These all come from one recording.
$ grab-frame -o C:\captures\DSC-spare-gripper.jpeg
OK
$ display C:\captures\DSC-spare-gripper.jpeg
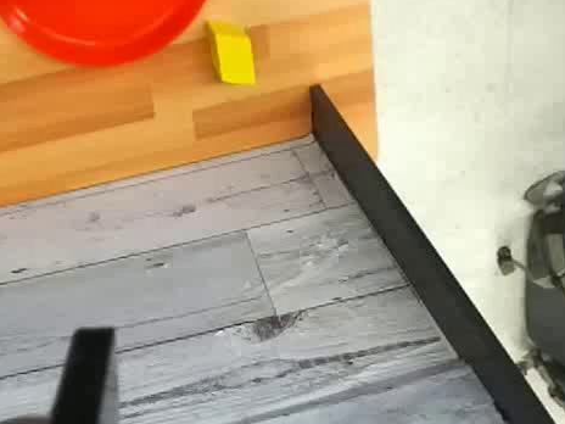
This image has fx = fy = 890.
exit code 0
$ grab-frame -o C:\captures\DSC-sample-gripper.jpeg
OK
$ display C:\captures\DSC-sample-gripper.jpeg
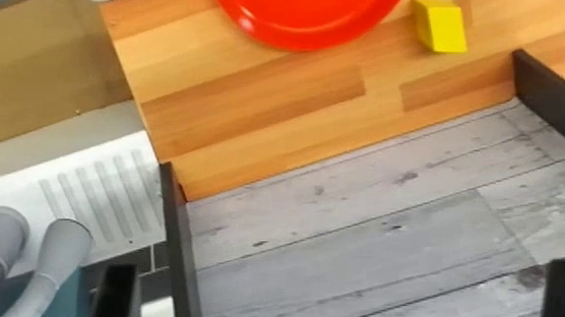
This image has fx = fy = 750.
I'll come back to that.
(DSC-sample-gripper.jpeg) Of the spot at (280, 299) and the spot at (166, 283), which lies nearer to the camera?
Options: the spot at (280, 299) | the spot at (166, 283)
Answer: the spot at (280, 299)
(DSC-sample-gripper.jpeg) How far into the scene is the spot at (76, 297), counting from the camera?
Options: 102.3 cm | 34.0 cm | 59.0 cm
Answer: 59.0 cm
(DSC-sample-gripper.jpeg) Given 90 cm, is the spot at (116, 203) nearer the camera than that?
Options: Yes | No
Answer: Yes
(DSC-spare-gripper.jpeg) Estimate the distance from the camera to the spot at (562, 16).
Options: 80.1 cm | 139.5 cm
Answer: 139.5 cm
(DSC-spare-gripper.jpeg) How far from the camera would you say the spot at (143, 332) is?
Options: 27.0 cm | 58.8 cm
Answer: 58.8 cm
